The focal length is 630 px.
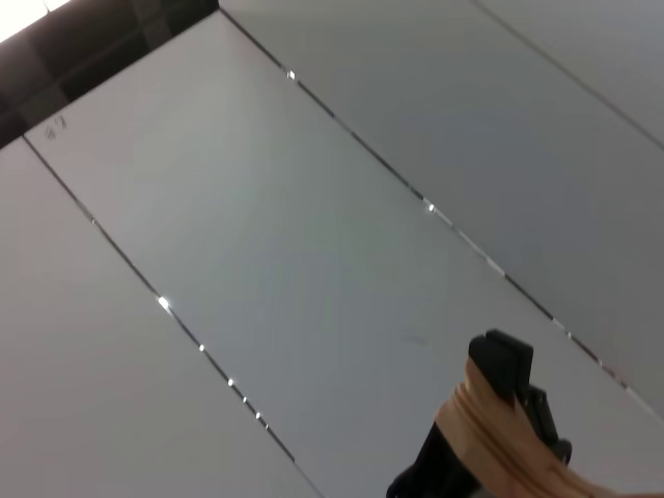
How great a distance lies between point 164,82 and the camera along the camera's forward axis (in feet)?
3.54

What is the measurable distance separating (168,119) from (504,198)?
564mm

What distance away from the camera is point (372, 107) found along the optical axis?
3.182 ft

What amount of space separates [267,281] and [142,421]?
25.8 centimetres

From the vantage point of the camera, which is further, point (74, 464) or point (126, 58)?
point (126, 58)

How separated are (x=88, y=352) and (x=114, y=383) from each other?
6.2 centimetres

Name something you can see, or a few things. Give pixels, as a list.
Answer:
- tan strap [489, 436]

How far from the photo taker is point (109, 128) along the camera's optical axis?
1.05 m

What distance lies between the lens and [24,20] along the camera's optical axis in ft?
7.79

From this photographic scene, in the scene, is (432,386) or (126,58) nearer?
(432,386)

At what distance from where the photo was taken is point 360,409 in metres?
0.86

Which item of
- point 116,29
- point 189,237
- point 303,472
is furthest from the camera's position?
point 116,29

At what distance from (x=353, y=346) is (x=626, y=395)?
0.37m

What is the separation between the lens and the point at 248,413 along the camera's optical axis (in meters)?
0.87

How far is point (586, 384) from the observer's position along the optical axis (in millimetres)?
863

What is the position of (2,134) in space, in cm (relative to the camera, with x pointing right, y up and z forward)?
(-161.0, 55.6, 303.7)

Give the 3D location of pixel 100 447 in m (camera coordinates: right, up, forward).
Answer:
(-0.323, -0.267, 0.858)

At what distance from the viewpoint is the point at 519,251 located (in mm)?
890
